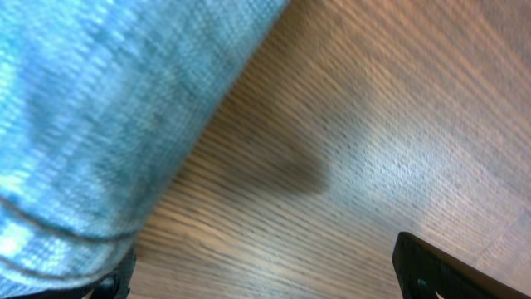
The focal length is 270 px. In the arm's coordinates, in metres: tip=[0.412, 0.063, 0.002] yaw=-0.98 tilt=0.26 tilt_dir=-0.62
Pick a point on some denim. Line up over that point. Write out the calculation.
Denim: pixel (120, 69)
Going straight down, the gripper lands at: (253, 216)
Gap right in the image ~ -0.038 m
Gap up in the image ~ 0.059 m
Image right, in the arm's axes = (cos(yaw), sin(yaw)) = (cos(-0.98), sin(-0.98)) = (0.557, -0.830)
Image up, in the arm's axes = (-sin(yaw), cos(yaw)) = (0.830, 0.557)
Move = gap right * image right + gap up * image up = -0.038 * (0.557, -0.830) + 0.059 * (0.830, 0.557) = (0.028, 0.064) m
New position = tip + move = (0.412, 0.063) + (0.028, 0.064) = (0.440, 0.127) m
Distance to move = sqrt(0.028**2 + 0.064**2) = 0.070 m
Lined up already (within 0.02 m)? 0.070 >= 0.02, so no
